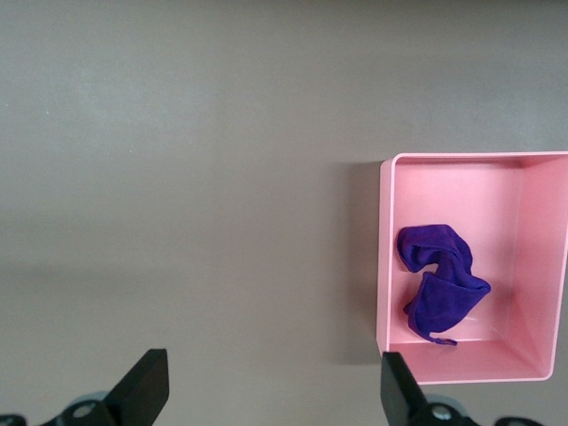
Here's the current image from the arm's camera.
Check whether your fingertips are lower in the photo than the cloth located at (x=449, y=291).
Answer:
yes
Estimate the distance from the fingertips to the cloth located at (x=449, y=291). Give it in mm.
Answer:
434
